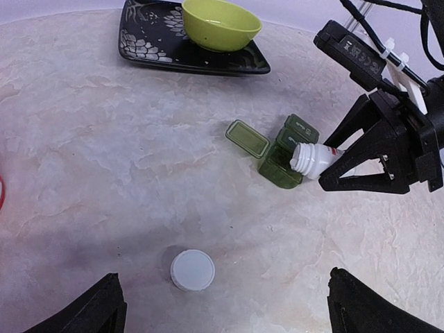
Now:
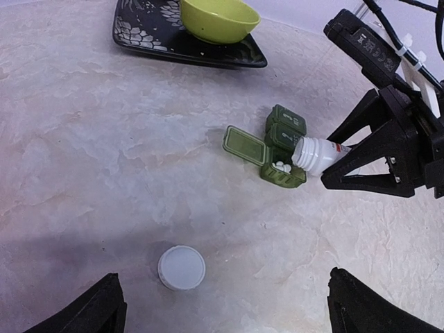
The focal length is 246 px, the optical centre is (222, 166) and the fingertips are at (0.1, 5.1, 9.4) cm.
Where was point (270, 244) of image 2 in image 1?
[276, 246]
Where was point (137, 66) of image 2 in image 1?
[144, 78]
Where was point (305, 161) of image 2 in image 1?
[302, 166]
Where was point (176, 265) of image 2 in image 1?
[187, 267]
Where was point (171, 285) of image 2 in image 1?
[182, 286]
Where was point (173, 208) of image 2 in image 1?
[183, 214]
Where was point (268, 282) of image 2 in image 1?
[275, 282]
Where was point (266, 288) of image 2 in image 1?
[274, 288]
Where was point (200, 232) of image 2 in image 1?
[209, 236]
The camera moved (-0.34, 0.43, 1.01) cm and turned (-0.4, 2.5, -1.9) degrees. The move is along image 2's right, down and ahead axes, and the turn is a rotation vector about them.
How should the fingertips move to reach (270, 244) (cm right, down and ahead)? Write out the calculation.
In image 1: (276, 246)
Lens distortion: small
With the camera's turn undone = (276, 246) rotated by (0.4, -2.5, 1.9) degrees = (262, 245)
Shift in x = 262 - 270 = -8 px, too small to triangulate
Estimated depth: about 19.1 cm
Right of the camera: about 3.9 cm
Down from the camera: about 6.3 cm
From the fingertips = (right, down, depth) - fingertips = (3.9, 6.3, 19.1) - (0.1, 5.1, 9.4) = (3.8, 1.2, 9.7) cm
Would the fingertips close on that exact spot? no
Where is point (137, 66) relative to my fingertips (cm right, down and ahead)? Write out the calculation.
In image 1: (144, 78)
Lens distortion: too large to triangulate
Estimated depth: about 23.9 cm
Right of the camera: about -9.2 cm
Down from the camera: about -10.9 cm
From the fingertips = (right, down, depth) - fingertips = (-9.2, -10.9, 23.9) - (0.1, 5.1, 9.4) = (-9.3, -16.0, 14.5) cm
Would the fingertips close on that exact spot? no
